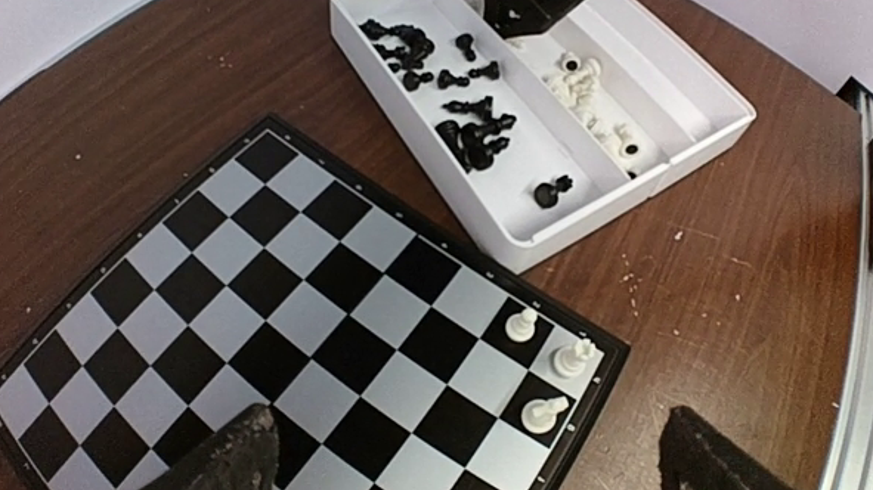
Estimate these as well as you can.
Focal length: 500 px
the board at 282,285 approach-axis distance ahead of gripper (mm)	146
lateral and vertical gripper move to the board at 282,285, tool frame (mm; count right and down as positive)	[-103, 72]
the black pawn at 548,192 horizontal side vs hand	right
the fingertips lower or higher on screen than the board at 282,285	lower
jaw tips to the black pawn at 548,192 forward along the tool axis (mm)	227
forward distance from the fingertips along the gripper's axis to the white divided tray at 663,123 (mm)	296
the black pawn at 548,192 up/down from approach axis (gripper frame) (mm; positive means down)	53
